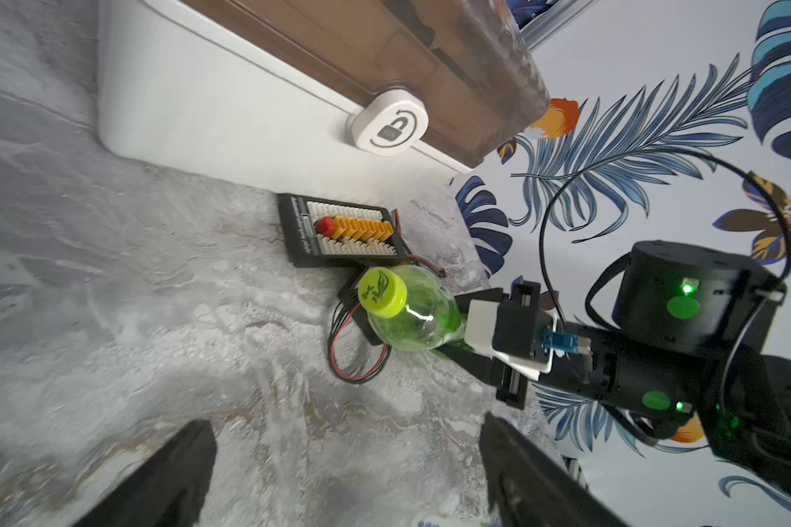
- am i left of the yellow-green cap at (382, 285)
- yes
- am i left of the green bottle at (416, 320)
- yes
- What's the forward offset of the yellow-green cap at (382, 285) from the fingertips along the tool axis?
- 13.3 centimeters
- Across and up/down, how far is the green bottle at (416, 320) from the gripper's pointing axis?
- 5.0 centimeters right, then 5.3 centimeters down
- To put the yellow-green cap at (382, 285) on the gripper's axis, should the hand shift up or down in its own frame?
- down
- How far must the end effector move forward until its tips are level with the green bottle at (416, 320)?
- 12.7 centimeters
